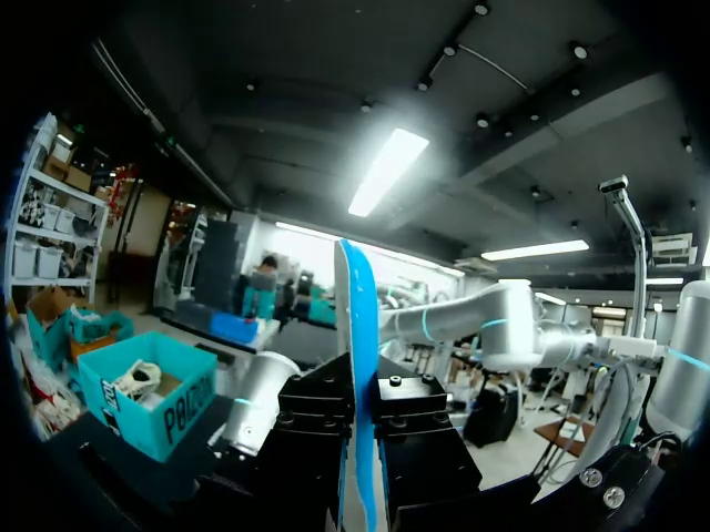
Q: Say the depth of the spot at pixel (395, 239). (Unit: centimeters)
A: 467.1 centimeters
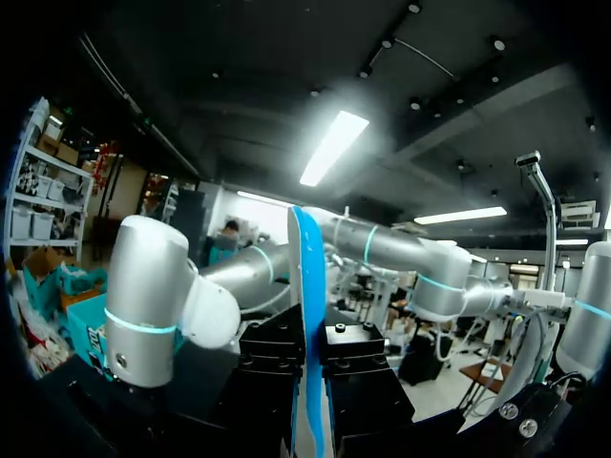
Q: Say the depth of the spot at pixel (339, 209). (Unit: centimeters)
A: 472.1 centimeters
